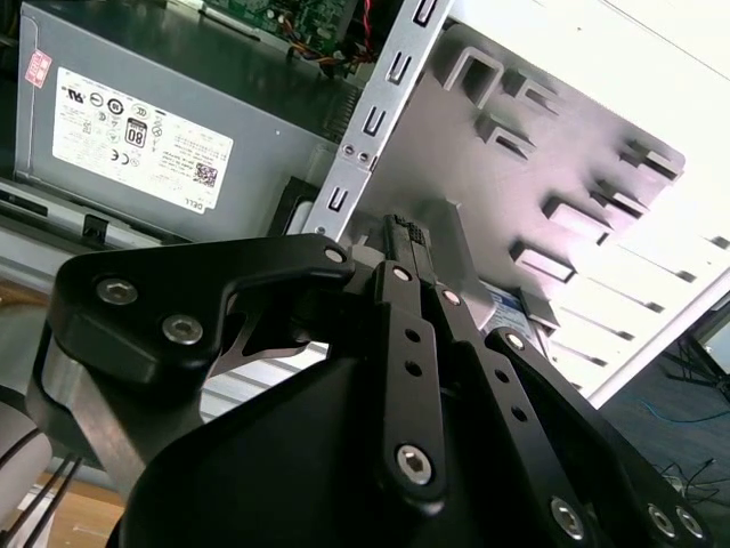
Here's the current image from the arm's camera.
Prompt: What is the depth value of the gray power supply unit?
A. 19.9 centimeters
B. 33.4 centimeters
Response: A

